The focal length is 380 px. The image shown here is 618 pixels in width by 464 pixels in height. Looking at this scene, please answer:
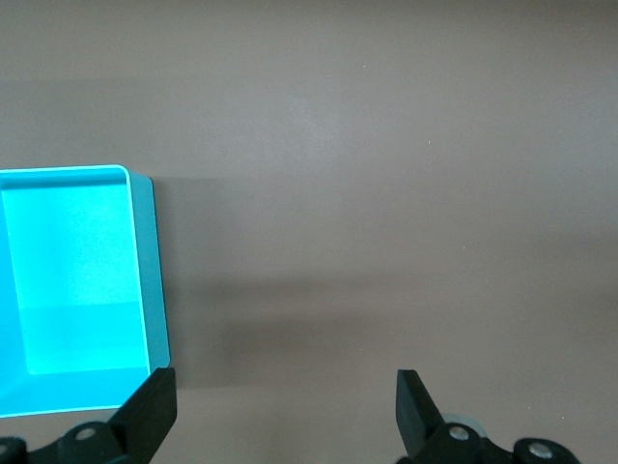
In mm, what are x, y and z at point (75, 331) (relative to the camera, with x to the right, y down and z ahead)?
(-370, 148, 580)

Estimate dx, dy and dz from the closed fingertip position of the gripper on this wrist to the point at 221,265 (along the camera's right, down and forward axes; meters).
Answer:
(-0.130, -0.017, 0.418)

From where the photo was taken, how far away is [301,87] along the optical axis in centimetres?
55.5

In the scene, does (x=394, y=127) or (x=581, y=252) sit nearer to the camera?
(x=394, y=127)

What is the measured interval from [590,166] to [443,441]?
2.160 ft

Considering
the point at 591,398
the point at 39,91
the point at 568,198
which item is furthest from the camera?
the point at 591,398

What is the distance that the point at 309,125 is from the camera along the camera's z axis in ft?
1.845

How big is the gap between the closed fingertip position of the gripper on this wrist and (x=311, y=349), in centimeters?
45.8

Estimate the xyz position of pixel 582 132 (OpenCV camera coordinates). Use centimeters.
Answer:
(42.6, -16.3, 58.4)

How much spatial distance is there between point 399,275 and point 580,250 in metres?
0.304

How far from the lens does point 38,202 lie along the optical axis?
1.821 feet

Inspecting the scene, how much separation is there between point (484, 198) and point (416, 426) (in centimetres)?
53.9

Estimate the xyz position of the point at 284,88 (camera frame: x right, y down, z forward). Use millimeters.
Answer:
(-41, -219, 554)

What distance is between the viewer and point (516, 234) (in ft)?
1.965

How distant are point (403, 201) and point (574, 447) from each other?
53.3 centimetres

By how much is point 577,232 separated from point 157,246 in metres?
0.670

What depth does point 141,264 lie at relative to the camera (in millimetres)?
487

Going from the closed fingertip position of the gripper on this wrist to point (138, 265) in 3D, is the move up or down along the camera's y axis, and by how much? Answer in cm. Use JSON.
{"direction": "up", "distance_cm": 2.5}

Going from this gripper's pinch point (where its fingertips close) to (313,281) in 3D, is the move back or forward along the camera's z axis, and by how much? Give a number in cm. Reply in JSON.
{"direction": "forward", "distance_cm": 42.8}

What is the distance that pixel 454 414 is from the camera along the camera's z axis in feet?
2.074

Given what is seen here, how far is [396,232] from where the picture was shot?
58.9 centimetres

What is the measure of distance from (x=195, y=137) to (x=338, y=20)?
27.2cm

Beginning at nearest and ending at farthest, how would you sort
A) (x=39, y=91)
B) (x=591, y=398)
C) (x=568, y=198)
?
(x=39, y=91), (x=568, y=198), (x=591, y=398)

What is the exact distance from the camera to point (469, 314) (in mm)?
612

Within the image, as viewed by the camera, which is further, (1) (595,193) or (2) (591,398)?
(2) (591,398)

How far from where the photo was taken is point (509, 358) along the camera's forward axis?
0.625 metres
